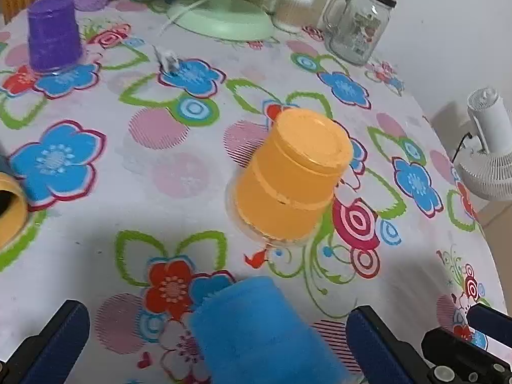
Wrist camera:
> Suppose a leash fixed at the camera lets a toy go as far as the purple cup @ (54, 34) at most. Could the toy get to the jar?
No
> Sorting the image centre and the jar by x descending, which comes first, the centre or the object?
The object
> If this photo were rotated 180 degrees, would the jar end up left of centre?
Yes
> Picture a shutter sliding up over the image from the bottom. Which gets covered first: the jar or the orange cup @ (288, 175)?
The orange cup
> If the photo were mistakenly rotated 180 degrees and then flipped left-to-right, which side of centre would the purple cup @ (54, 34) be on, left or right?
Left
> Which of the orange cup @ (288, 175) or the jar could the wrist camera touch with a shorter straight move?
The orange cup
